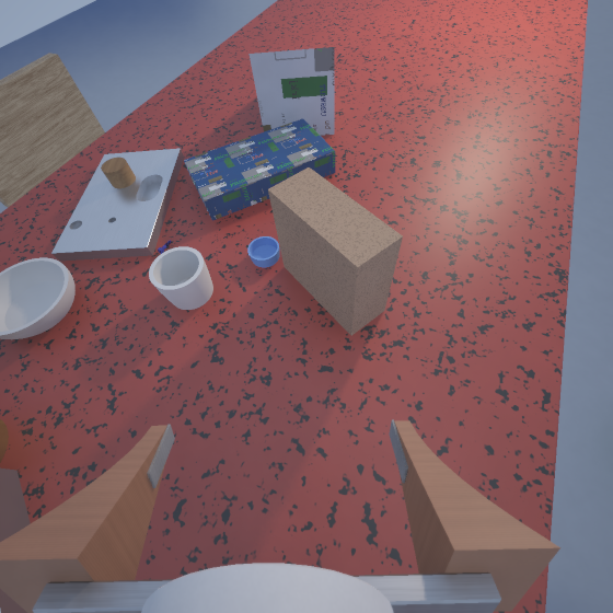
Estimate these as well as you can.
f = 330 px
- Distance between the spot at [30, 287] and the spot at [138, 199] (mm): 170 mm
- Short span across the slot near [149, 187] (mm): 31 mm
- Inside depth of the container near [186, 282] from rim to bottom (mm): 41 mm
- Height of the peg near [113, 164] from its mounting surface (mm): 26 mm
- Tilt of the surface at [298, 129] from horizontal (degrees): 0°
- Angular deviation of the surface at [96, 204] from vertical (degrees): 90°
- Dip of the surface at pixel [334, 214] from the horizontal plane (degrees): 0°
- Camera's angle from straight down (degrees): 32°
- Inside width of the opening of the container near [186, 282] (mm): 47 mm
